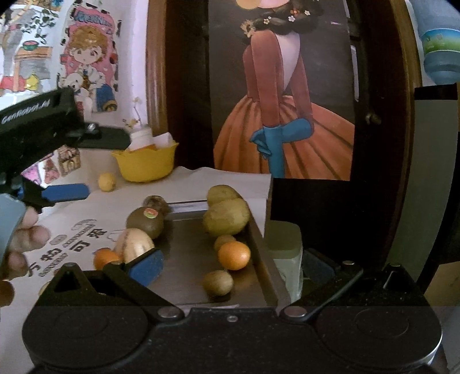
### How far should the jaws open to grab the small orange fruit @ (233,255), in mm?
36 mm.

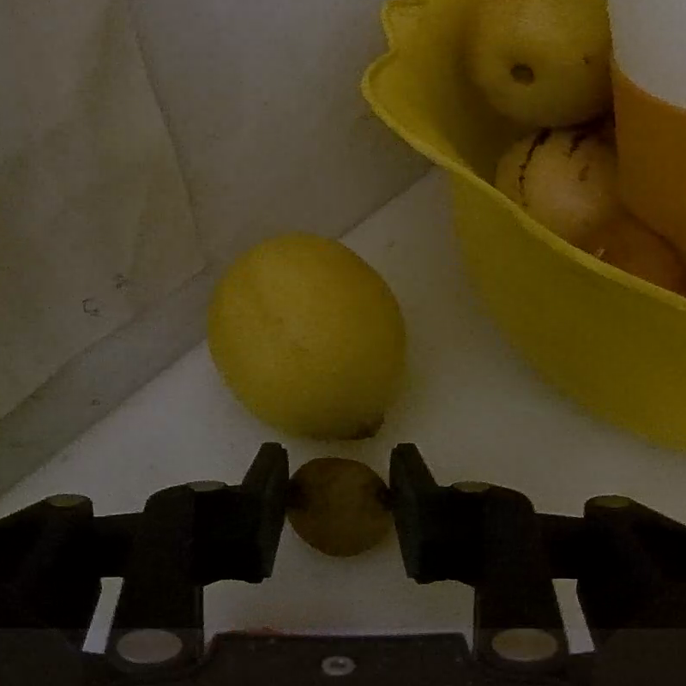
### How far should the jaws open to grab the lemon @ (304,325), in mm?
55 mm.

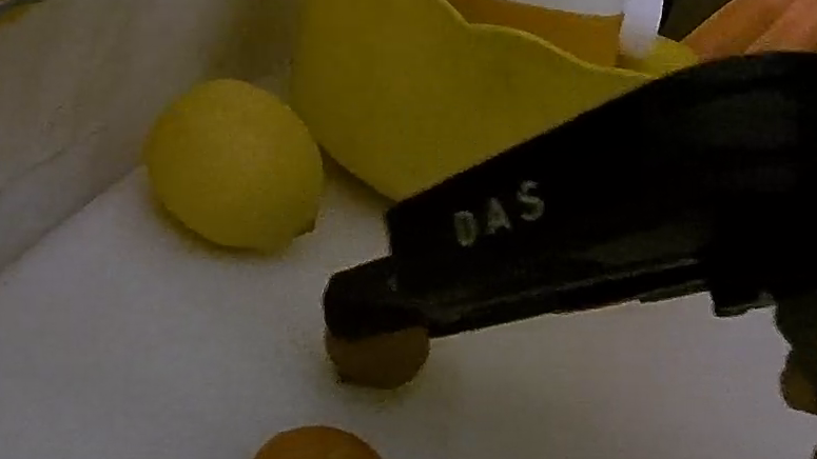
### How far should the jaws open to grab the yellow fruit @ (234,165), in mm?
61 mm.

